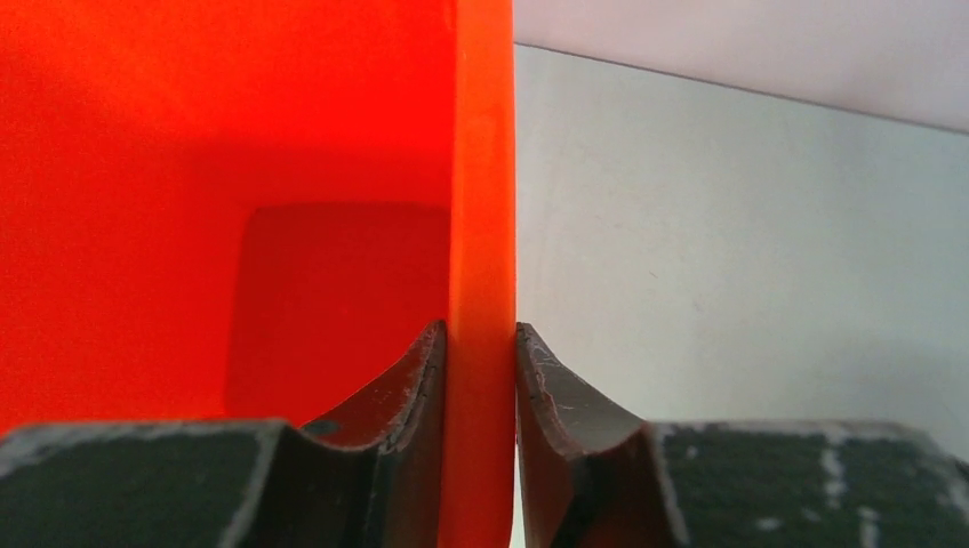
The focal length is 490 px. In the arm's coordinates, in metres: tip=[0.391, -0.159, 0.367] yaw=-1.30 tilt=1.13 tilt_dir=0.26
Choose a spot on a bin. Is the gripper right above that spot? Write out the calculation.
Bin: pixel (257, 145)
Spot straight below the gripper: (481, 334)
Error right in the picture ~ -0.131 m
Error up in the picture ~ 0.127 m
Picture right, in the arm's axes = (cos(yaw), sin(yaw)) = (cos(-1.30), sin(-1.30)) = (0.267, -0.964)
Picture up, in the arm's axes = (-sin(yaw), cos(yaw)) = (0.964, 0.267)
Move = error right * picture right + error up * picture up = -0.131 * (0.267, -0.964) + 0.127 * (0.964, 0.267) = (0.087, 0.160) m
Goal = tip + move = (0.391, -0.159) + (0.087, 0.160) = (0.478, 0.001) m
Length of the move = sqrt(0.087**2 + 0.160**2) = 0.182 m
Lined up (within 0.02 m)? 0.182 >= 0.02, so no
